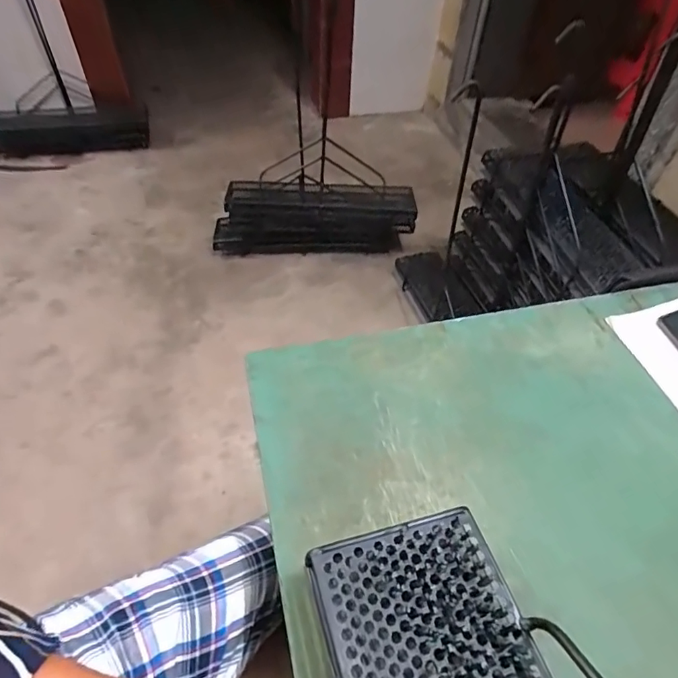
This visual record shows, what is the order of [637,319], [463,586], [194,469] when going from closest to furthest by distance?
[463,586], [637,319], [194,469]

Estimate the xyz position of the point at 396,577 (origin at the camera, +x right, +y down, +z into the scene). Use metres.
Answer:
(0.045, 0.189, 0.379)

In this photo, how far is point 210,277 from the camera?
1675 millimetres

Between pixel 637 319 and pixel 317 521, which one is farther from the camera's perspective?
pixel 637 319

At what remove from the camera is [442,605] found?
1.203 ft

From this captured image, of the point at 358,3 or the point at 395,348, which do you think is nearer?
the point at 395,348

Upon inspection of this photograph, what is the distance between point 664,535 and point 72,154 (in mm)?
2420

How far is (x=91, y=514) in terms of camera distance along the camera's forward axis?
3.737 feet

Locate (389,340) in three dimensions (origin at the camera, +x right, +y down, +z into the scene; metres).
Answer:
(0.064, 0.001, 0.618)

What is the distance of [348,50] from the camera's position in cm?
230.0

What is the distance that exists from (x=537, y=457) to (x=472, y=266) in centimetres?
106.5

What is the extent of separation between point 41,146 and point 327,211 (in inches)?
54.59

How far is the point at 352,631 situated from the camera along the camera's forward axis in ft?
1.160

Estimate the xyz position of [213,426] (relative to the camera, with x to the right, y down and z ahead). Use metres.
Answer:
(-0.330, 0.231, 1.263)

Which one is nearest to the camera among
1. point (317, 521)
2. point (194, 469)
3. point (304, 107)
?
point (317, 521)

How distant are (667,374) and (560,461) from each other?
0.212m

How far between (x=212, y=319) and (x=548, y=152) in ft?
3.332

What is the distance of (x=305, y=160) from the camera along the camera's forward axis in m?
1.583

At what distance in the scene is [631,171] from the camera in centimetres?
110.0

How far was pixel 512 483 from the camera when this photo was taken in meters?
0.523

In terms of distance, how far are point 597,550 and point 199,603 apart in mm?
402

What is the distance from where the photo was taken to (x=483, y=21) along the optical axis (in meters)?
2.073

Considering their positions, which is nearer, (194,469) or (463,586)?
(463,586)
